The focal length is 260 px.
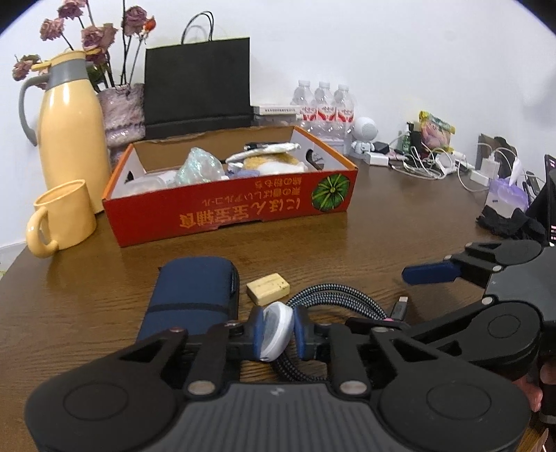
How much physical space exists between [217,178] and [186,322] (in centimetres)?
22.8

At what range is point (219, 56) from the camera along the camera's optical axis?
452 millimetres

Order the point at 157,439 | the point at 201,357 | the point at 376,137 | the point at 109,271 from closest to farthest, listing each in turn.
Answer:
1. the point at 157,439
2. the point at 201,357
3. the point at 109,271
4. the point at 376,137

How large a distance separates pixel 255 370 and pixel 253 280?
0.097m

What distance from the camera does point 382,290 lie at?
22.7 cm

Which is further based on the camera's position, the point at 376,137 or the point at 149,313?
the point at 376,137

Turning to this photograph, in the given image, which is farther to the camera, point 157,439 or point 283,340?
point 283,340

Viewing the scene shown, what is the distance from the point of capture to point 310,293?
0.636ft

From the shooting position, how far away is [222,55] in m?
0.452

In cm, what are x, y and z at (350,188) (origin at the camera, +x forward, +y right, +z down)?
(34.8, 10.2, -8.8)

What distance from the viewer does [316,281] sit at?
0.240 meters

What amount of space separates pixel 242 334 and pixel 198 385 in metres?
0.044

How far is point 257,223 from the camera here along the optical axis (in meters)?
0.336

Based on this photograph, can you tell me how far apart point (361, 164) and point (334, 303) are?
1.877ft

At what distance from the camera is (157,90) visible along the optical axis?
1.511ft

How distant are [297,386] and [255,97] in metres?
0.729

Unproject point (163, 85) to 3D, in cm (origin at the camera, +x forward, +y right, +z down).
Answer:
(45.9, -26.5, -37.8)

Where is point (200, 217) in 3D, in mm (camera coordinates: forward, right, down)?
(297, -94, -40)

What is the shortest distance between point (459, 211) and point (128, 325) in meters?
0.551

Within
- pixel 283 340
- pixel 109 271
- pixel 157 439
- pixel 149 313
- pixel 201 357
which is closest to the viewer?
pixel 157 439

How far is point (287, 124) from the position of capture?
0.563 metres

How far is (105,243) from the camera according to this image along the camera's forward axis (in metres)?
0.293

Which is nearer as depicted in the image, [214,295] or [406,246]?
[214,295]
